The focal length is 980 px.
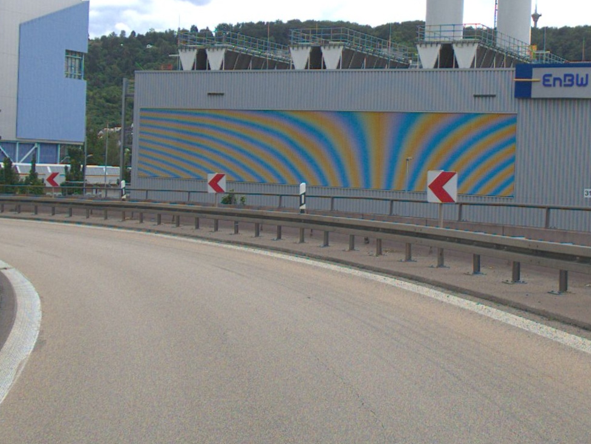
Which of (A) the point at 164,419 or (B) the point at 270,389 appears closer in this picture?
(A) the point at 164,419

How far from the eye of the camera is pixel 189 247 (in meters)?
23.6

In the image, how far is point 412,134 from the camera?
64.0 m

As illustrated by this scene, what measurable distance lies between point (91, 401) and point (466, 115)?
56669 mm

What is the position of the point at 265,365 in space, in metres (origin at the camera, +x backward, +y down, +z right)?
(-8.50, 1.17, -0.25)

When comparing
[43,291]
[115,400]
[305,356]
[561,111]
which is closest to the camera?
[115,400]

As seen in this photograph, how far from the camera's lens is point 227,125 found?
71489 millimetres

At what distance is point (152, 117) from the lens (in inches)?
2954

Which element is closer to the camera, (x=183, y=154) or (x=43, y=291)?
(x=43, y=291)

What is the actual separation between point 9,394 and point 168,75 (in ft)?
223

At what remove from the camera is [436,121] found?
63.0m

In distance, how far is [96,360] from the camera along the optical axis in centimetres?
899

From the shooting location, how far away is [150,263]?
19.8m

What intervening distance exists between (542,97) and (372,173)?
12.6 meters

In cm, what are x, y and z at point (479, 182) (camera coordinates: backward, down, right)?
(-6163, -238, 1170)

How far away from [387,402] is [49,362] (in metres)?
3.54

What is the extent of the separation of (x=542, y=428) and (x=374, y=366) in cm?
238

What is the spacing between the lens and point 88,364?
878 centimetres

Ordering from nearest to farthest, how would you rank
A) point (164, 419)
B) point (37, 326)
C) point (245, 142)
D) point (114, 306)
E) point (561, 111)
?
point (164, 419), point (37, 326), point (114, 306), point (561, 111), point (245, 142)

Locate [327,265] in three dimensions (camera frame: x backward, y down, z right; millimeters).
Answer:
(-17819, 752, 590)

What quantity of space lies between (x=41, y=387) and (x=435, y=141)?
56671 mm

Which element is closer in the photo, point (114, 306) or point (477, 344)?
point (477, 344)

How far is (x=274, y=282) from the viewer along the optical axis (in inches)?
603
